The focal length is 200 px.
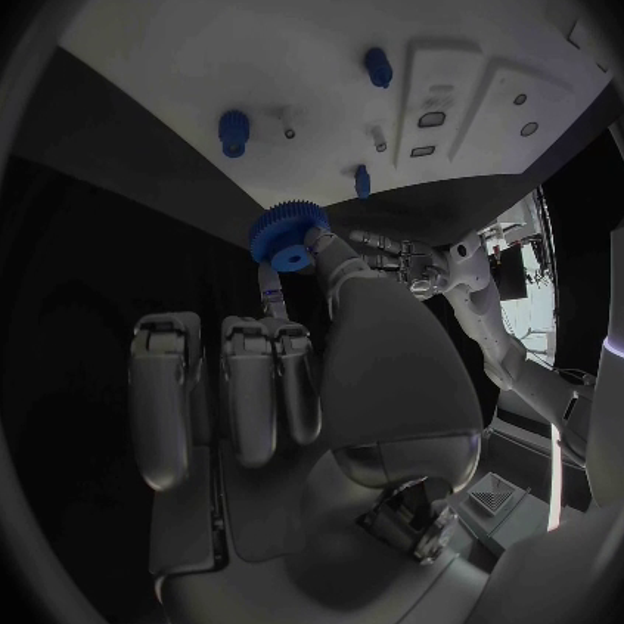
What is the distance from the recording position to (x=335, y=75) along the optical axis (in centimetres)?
8.7

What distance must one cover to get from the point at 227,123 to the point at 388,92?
4.42 inches

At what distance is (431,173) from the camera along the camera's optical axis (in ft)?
0.62

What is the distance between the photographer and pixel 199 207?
7.79 inches

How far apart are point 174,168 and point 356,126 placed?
0.16 m

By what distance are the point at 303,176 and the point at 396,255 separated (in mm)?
197

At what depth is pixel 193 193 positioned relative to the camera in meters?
0.17

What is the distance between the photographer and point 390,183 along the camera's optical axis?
0.21m

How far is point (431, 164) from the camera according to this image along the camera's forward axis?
6.66 inches

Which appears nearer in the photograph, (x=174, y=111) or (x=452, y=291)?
(x=174, y=111)

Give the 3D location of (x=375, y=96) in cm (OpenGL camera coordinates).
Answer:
(4.4, 12.2, -10.2)

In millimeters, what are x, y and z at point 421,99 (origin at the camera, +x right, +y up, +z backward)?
(76, 119, -93)

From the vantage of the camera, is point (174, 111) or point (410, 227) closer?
point (174, 111)

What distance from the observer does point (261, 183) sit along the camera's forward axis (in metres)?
0.18

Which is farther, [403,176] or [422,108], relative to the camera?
[403,176]

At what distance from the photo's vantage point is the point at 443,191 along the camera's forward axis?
0.24 m

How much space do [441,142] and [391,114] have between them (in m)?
0.06
